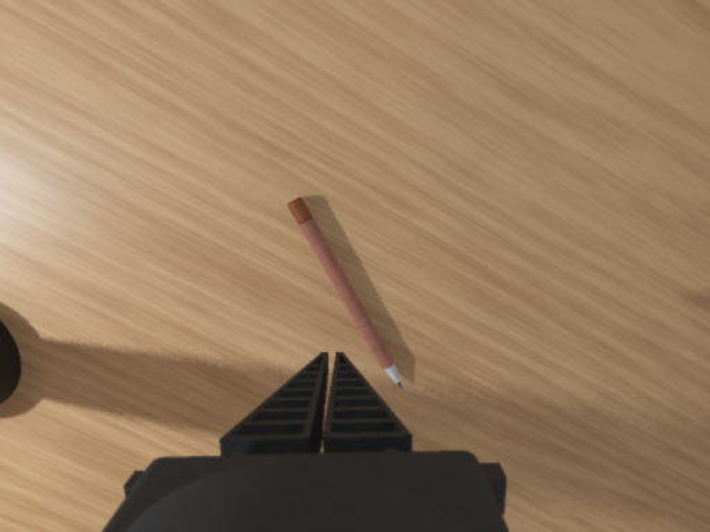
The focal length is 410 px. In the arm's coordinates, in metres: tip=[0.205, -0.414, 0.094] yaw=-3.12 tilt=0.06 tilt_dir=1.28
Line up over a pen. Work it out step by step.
Pen: pixel (343, 286)
Where the gripper would land: (342, 289)
Gap right in the picture ≈ 0.001 m
Gap up in the picture ≈ 0.002 m
Picture right, in the arm's axes = (cos(yaw), sin(yaw)) = (cos(-3.12), sin(-3.12)) = (-1.000, -0.022)
Picture up, in the arm's axes = (-sin(yaw), cos(yaw)) = (0.022, -1.000)
Move = gap right × picture right + gap up × picture up = 0.001 × (-1.000, -0.022) + 0.002 × (0.022, -1.000) = (-0.001, -0.002) m
New position = tip + move = (0.205, -0.414) + (-0.001, -0.002) = (0.204, -0.416) m
Distance to move = √((-0.001)² + (-0.002)²) = 0.002 m
Lined up to begin with (within 0.02 m)? 0.002 < 0.02, so yes
